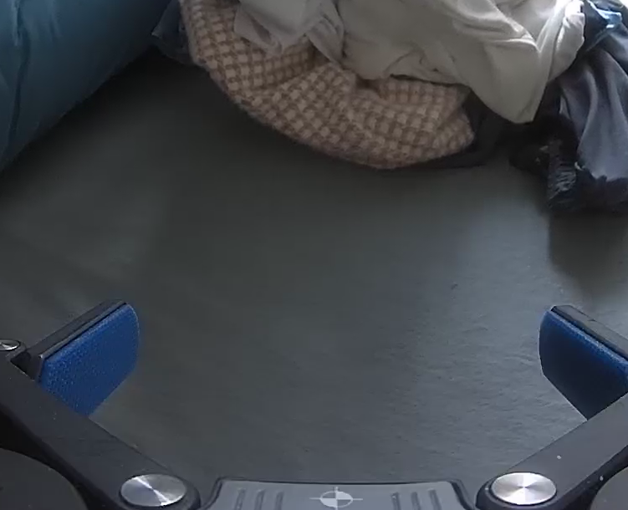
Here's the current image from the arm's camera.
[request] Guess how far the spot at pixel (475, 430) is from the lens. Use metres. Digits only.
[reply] 0.374
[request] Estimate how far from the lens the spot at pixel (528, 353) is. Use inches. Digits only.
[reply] 15.7
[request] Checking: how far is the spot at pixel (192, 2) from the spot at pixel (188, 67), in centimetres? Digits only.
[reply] 10.9
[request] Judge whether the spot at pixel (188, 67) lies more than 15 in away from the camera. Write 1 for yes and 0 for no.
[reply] 1
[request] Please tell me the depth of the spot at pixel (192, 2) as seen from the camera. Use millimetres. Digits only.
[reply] 497
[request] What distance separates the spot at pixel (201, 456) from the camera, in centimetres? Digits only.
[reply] 38.2
